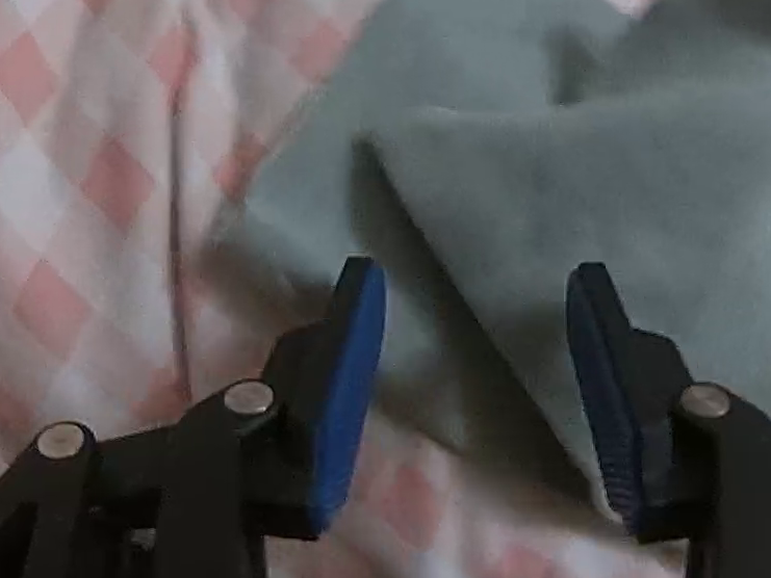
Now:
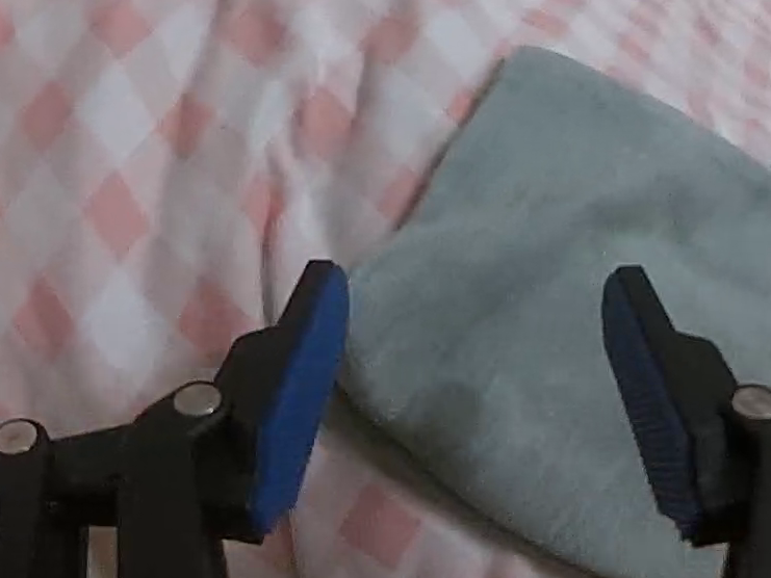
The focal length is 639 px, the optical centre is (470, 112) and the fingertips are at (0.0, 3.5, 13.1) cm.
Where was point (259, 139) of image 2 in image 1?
out of view
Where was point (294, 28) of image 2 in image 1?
out of view
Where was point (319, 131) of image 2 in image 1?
out of view
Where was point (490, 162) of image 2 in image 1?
[415, 23]
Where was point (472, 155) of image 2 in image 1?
[397, 13]
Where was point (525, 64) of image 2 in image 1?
out of view
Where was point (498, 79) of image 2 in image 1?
out of view
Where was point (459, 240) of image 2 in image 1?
[377, 100]
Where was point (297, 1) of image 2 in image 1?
out of view
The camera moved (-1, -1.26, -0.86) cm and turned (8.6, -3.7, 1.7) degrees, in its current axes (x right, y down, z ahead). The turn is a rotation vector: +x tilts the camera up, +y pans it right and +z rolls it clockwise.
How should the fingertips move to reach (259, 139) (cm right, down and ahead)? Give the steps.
In image 1: out of view, so can't triangulate
Depth by eye ≈ 16.7 cm
Right of the camera ≈ -5.7 cm
Down from the camera ≈ 0.8 cm
Offset = (right, down, depth) - fingertips = (-5.7, 0.8, 16.7) - (0.0, 3.5, 13.1) = (-5.7, -2.7, 3.6) cm
If I closed now, would that point be between the fingertips? no
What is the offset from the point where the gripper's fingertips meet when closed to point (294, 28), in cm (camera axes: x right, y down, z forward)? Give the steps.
In image 1: out of view, so can't triangulate
Depth by eye ≈ 18.6 cm
Right of the camera ≈ -5.3 cm
Down from the camera ≈ -2.5 cm
Offset = (right, down, depth) - fingertips = (-5.3, -2.5, 18.6) - (0.0, 3.5, 13.1) = (-5.3, -6.0, 5.5) cm
If I closed now, would that point be between the fingertips? no
